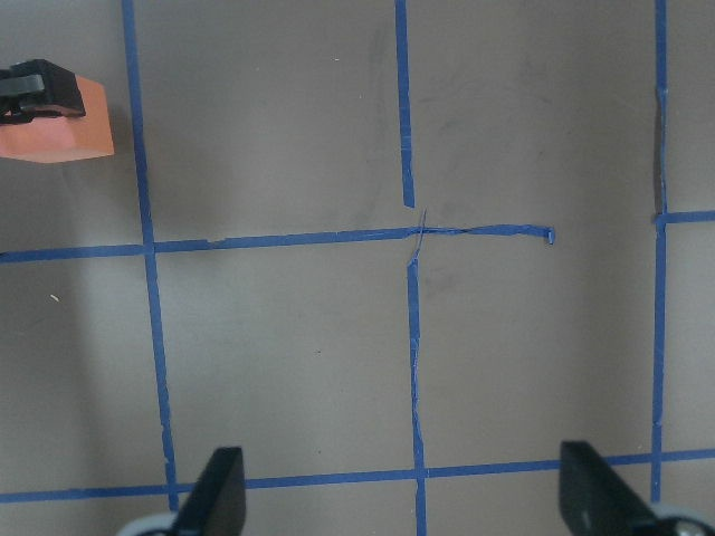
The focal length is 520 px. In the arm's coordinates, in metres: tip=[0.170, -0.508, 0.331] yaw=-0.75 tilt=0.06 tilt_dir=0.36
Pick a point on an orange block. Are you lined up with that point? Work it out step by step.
Orange block: at (48, 140)
Where the gripper would land: (366, 313)
Gap right in the image ≈ -0.249 m
Gap up in the image ≈ 0.156 m
Image right, in the arm's axes = (cos(yaw), sin(yaw)) = (cos(-0.75), sin(-0.75)) = (0.732, -0.682)
Image up, in the arm's axes = (-sin(yaw), cos(yaw)) = (0.682, 0.732)
Move = gap right × image right + gap up × image up = -0.249 × (0.732, -0.682) + 0.156 × (0.682, 0.732) = (-0.076, 0.284) m
Goal = tip + move = (0.170, -0.508) + (-0.076, 0.284) = (0.094, -0.224) m
Length of the move = √((-0.076)² + 0.284²) = 0.294 m
Lined up (within 0.02 m)? 0.294 ≥ 0.02, so no
